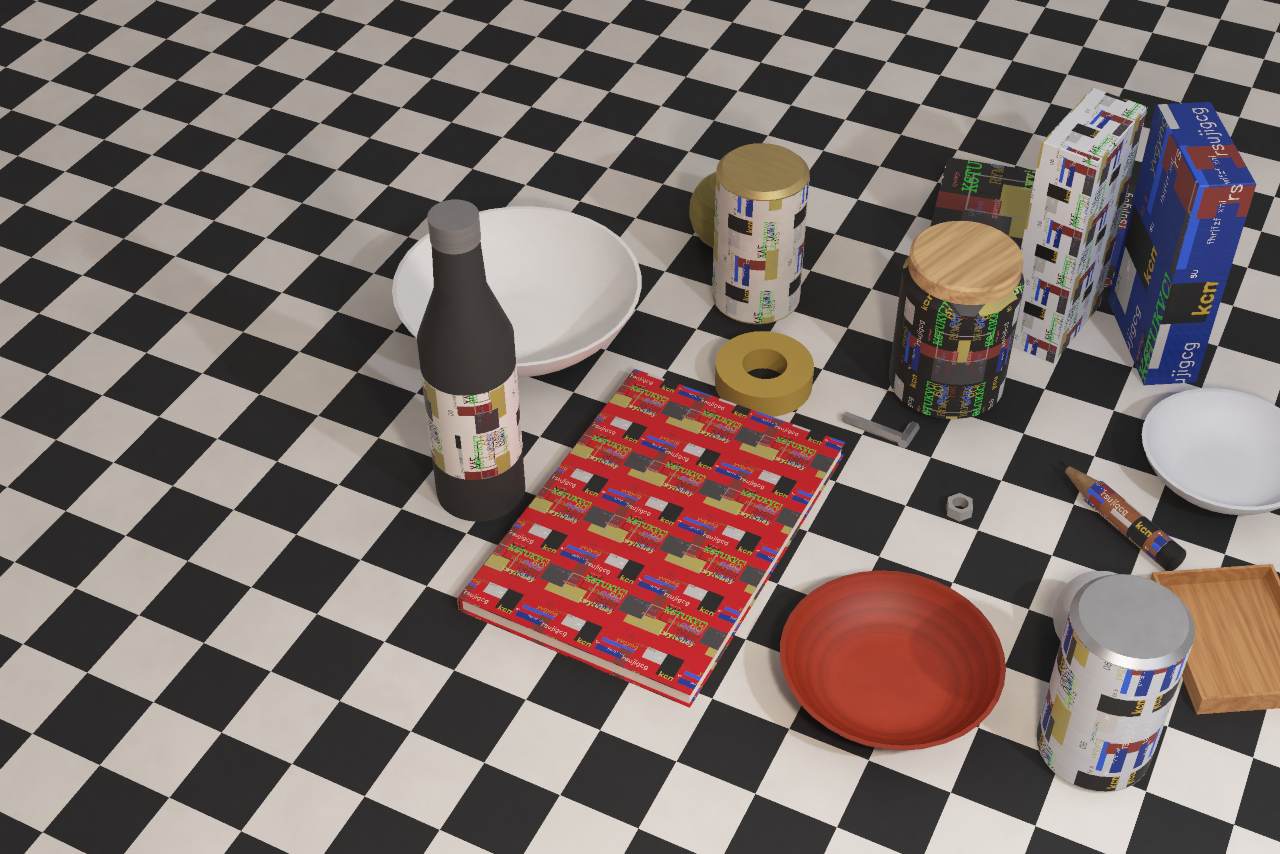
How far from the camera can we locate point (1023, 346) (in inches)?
49.15

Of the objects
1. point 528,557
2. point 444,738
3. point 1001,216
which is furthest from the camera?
point 1001,216

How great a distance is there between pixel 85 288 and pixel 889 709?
696mm

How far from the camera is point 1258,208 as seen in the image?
54.01 inches

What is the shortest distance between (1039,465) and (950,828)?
11.86 inches

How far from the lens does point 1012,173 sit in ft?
4.561

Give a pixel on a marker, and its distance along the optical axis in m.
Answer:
(1128, 520), 1.111 m

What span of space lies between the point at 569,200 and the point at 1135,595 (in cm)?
62.3

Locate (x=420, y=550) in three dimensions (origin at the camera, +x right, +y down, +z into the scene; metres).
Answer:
(-0.143, 0.081, 1.117)

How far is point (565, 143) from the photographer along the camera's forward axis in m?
1.440

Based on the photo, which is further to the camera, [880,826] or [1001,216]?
[1001,216]

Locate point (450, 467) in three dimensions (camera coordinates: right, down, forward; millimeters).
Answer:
(-122, 26, 1104)

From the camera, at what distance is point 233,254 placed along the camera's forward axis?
1.336 metres

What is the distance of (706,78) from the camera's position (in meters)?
1.509

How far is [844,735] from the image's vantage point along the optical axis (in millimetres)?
978

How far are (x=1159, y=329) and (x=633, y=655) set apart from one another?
44.4cm

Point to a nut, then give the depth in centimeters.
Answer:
(962, 502), 113.9 centimeters

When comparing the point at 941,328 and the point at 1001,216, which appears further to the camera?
the point at 1001,216

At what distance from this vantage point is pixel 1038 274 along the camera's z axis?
3.939 feet
